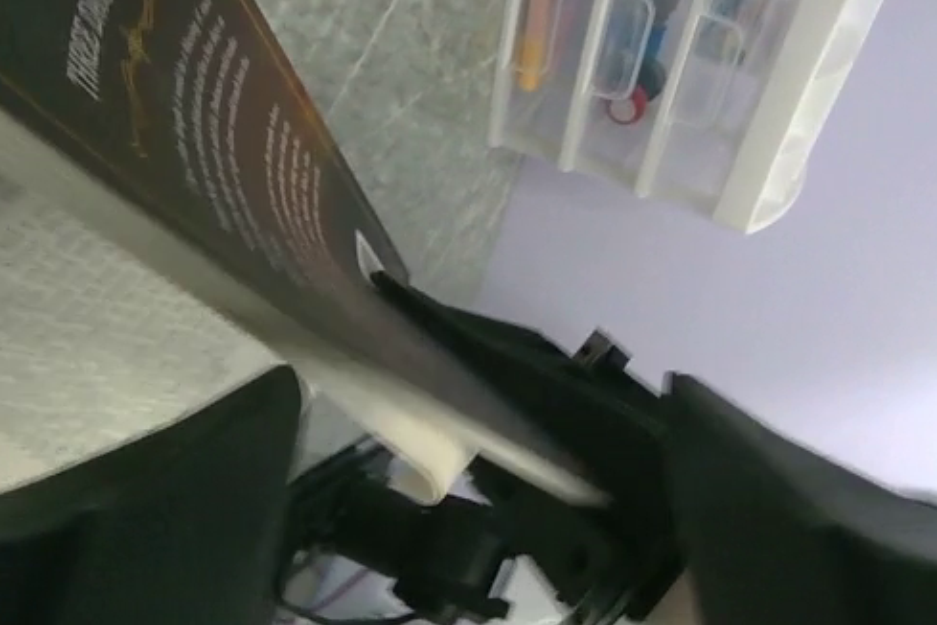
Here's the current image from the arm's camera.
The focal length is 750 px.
Along the gripper's pointing direction, how far is the fingertip plane from the book at (91, 46)? In mm, please. Return JSON.
Answer: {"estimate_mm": 31}
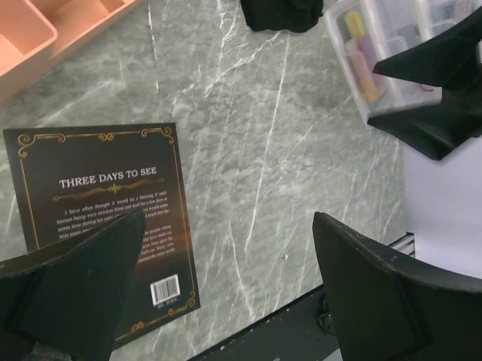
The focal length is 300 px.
Along the gripper's pointing direction, how far is the fingertip plane from the dark book at (80, 176)? In mm, please. Return JSON.
Answer: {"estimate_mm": 82}
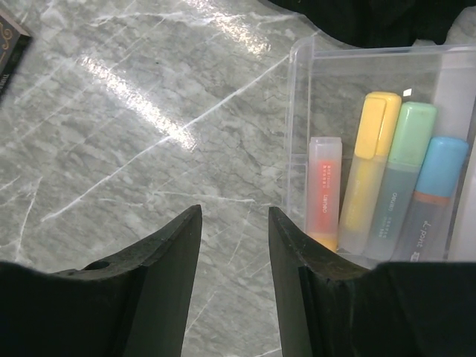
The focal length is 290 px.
Along the gripper's pointing direction, how far is the fingertip plane from the dark book? In mm, please. Return JSON.
Answer: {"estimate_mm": 168}
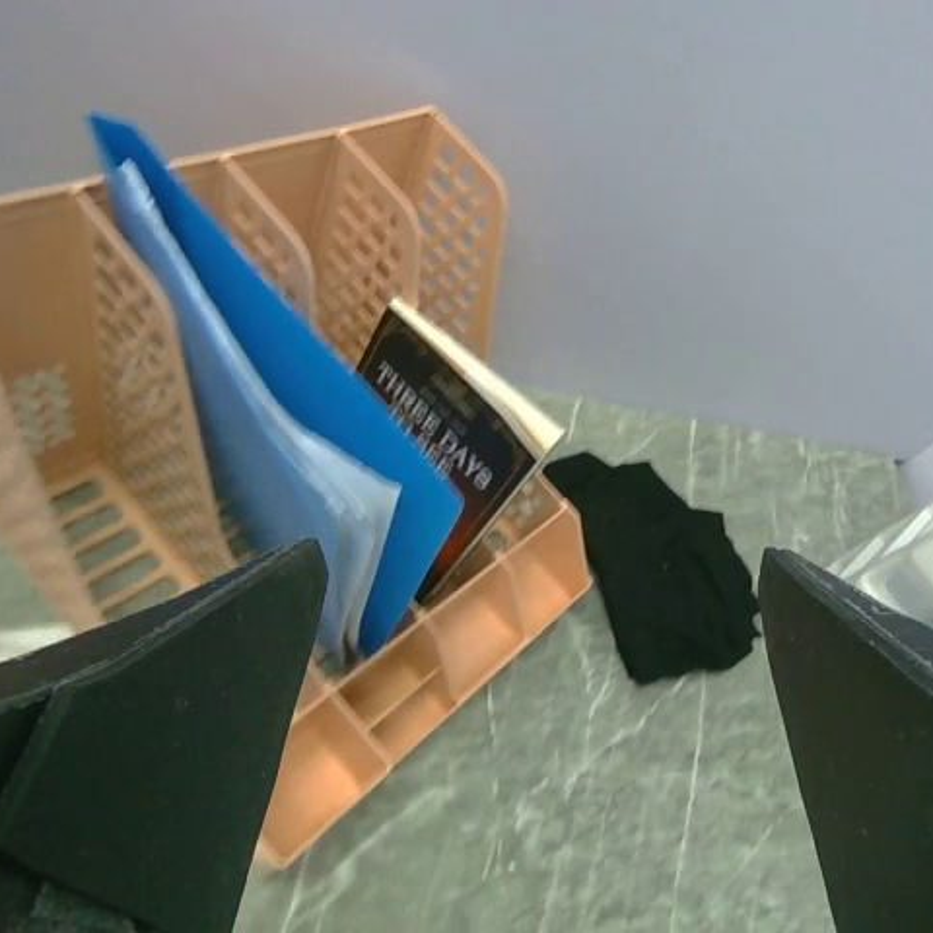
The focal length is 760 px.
Along the gripper's pointing direction, how far is the fingertip plane from the book at (484, 436)? In mm, please. Return JSON.
Answer: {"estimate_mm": 259}
